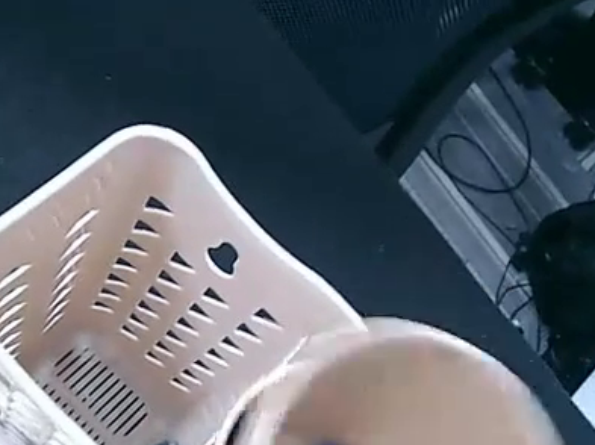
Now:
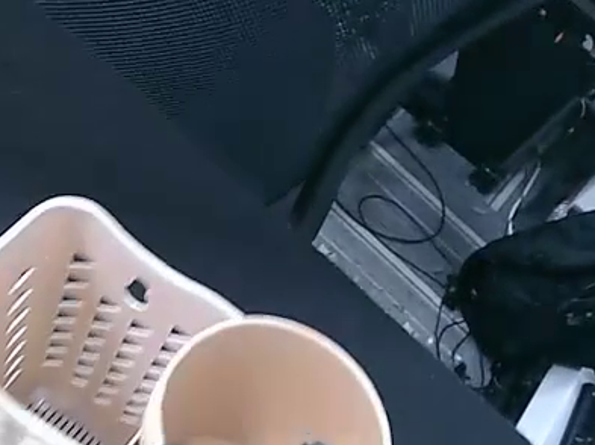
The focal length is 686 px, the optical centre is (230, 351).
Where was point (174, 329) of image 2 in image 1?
[262, 311]
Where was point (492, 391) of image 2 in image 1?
[546, 362]
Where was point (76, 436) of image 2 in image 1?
[117, 396]
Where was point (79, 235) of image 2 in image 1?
[161, 176]
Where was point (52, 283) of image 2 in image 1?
[117, 226]
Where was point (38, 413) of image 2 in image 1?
[78, 362]
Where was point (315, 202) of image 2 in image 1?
[406, 141]
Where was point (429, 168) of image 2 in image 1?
[522, 113]
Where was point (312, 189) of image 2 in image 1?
[406, 125]
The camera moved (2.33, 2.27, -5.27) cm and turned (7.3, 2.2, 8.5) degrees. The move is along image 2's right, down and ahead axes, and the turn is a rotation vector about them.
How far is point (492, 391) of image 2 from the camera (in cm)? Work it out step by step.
In image 1: (546, 362)
Lens distortion: small
Without the rotation = (546, 362) rotated by (-7.3, -2.2, -8.5) degrees = (521, 404)
Disparity in x = 521 − 492 = 29 px
Pixels from centre = 521 − 230 = 291 px
Depth = (focal length × move right − pixels from centre × move ahead) / disparity = (686 × 2.33 − 291 × (-5.27)) / 29 = (1598.38 − (-1533.57)) / 29 = 3131.95 / 29 = 108.0 cm
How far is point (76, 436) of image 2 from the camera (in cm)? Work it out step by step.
In image 1: (117, 396)
Lens distortion: small
Without the rotation = (117, 396) rotated by (-7.3, -2.2, -8.5) degrees = (102, 504)
Disparity in y = 504 − 436 = 68 px
Pixels from centre = 504 − 351 = 153 px
Depth = (focal length × move down − pixels from centre × move ahead) / disparity = (686 × 2.27 − 153 × (-5.27)) / 68 = (1557.22 − (-806.31)) / 68 = 2363.53 / 68 = 34.8 cm
